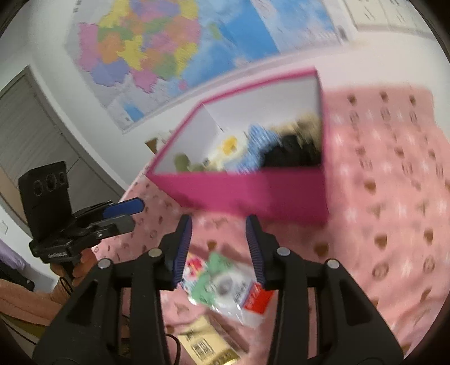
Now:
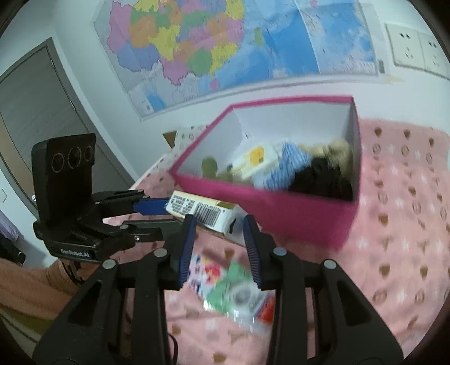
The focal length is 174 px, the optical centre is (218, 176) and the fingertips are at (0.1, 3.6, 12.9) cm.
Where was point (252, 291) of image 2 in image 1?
[234, 280]
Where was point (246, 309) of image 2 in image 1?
[230, 299]
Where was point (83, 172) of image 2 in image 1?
[60, 194]
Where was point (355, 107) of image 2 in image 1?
[317, 76]
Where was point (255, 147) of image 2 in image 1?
[228, 138]
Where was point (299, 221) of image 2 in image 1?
[271, 200]
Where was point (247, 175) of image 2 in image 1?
[222, 166]
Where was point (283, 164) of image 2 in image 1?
[252, 147]
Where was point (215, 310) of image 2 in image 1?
[201, 304]
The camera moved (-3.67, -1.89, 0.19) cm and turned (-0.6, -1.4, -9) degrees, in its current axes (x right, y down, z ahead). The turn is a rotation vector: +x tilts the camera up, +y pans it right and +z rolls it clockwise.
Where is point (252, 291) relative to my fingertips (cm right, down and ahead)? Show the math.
Match in image 1: (234, 280)
Lens distortion: too large to triangulate
Estimated depth ≈ 17.0 cm
Right of the camera ≈ 4.1 cm
Down from the camera ≈ 13.7 cm
From the fingertips = (right, down, depth) − fingertips = (4.1, 13.7, 17.0) − (0.1, 3.6, 12.9) = (4.0, 10.1, 4.1) cm
Would closing now pinch that exact spot? no
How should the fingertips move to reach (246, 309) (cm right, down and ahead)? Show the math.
Match in image 1: (230, 299)
Lens distortion: too large to triangulate
Estimated depth ≈ 15.7 cm
Right of the camera ≈ 3.3 cm
Down from the camera ≈ 15.6 cm
From the fingertips = (right, down, depth) − fingertips = (3.3, 15.6, 15.7) − (0.1, 3.6, 12.9) = (3.2, 12.0, 2.8) cm
Would closing now pinch that exact spot? no
